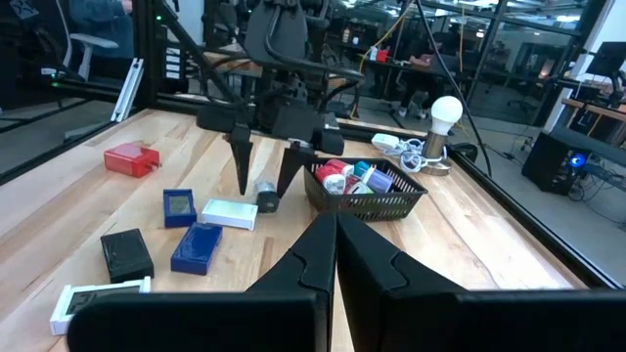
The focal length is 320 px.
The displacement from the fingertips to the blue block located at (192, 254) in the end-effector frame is 127 millimeters left, 122 millimeters down and 164 millimeters forward.
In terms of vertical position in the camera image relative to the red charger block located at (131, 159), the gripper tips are further down.
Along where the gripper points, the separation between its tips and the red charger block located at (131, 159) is 321 millimeters.
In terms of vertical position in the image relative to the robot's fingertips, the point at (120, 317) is further down.
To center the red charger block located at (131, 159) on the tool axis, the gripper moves 261 millimeters left and 76 millimeters down.
